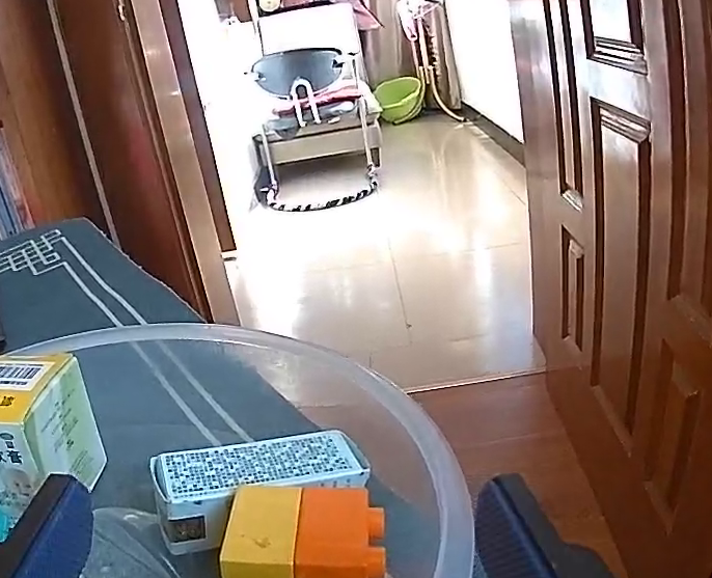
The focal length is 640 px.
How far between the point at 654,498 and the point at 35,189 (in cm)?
103.2

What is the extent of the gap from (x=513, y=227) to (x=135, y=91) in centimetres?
161.3

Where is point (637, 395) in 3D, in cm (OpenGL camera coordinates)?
(40.0, -14.5, -83.2)

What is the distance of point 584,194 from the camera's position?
95.9 cm

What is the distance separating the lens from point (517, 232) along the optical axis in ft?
7.57

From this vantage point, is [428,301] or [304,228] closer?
[428,301]

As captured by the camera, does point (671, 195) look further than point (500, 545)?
Yes

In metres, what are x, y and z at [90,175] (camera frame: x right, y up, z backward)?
(-0.500, 0.221, -1.132)

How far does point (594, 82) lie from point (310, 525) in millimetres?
821

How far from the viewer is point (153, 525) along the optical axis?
19.2 centimetres

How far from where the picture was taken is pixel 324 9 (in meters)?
4.18

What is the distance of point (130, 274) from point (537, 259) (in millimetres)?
1104

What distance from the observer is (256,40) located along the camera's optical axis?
3977 mm

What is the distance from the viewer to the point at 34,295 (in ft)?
1.29

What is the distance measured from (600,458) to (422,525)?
962 millimetres

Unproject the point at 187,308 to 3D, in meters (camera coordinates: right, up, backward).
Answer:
(-0.092, -0.011, -0.342)

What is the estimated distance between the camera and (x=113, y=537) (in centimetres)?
19.1

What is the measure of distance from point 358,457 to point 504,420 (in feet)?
3.92

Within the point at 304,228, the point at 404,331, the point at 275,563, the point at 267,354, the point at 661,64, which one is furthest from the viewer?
the point at 304,228

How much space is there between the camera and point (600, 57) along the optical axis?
773 millimetres

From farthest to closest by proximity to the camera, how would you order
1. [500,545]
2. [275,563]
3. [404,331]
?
1. [404,331]
2. [275,563]
3. [500,545]

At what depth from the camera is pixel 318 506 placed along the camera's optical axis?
16.7 cm

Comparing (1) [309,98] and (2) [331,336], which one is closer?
(2) [331,336]
